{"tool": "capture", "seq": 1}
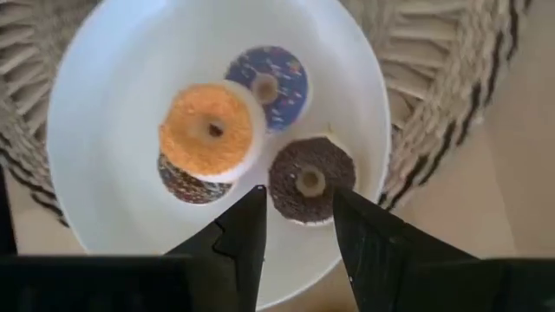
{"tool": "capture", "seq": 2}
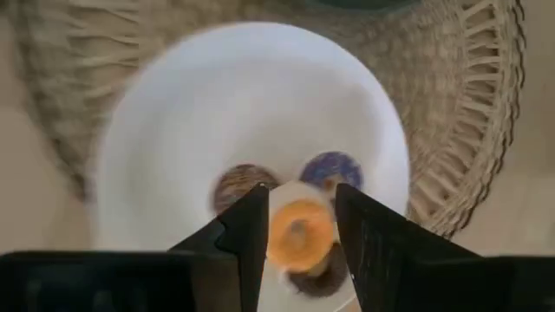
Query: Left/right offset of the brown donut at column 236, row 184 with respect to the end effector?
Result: Left 1.5 inches.
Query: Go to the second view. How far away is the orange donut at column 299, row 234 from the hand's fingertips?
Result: 2.0 inches.
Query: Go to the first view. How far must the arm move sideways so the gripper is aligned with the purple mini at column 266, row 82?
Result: Left 0.6 inches.
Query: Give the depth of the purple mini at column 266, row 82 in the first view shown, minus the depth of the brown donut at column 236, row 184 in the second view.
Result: -1.3 inches.
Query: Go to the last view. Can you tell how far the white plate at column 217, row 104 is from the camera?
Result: 7.1 inches.
